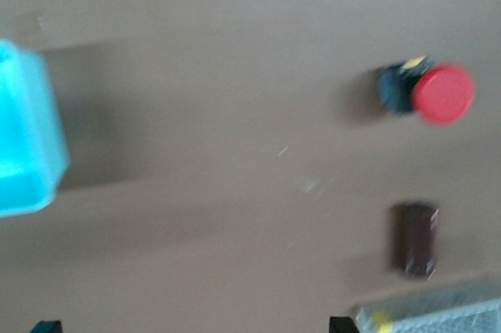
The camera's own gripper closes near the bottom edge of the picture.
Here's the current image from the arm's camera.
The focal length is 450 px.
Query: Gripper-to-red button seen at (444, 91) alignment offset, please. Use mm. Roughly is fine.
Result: Right 152 mm, then up 95 mm.
